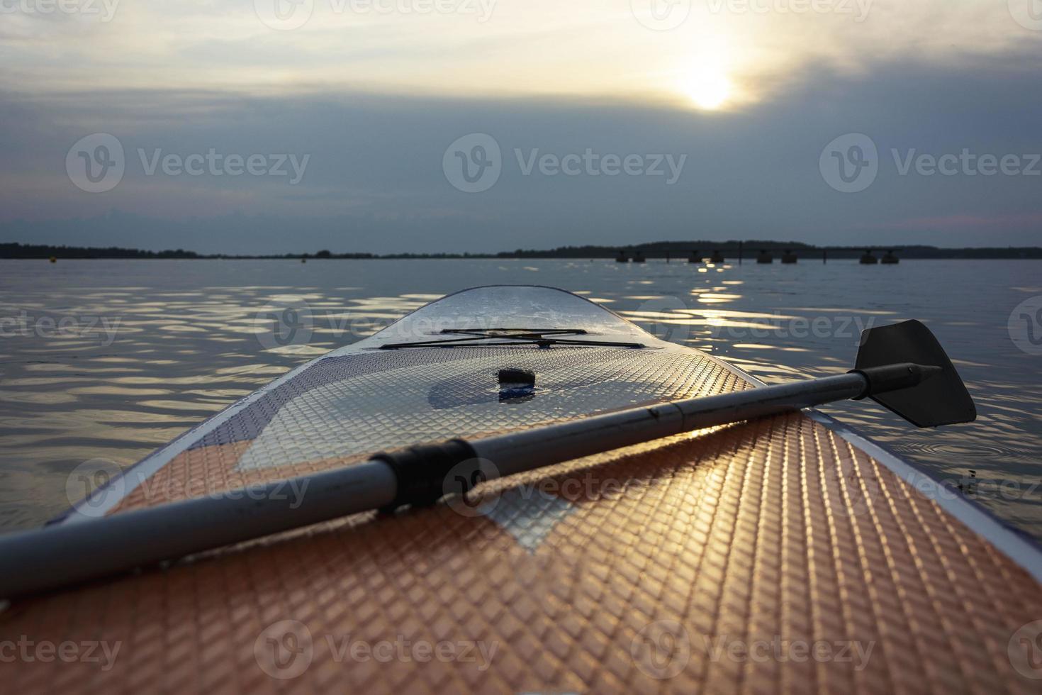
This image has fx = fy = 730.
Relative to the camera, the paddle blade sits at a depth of 0.926m.
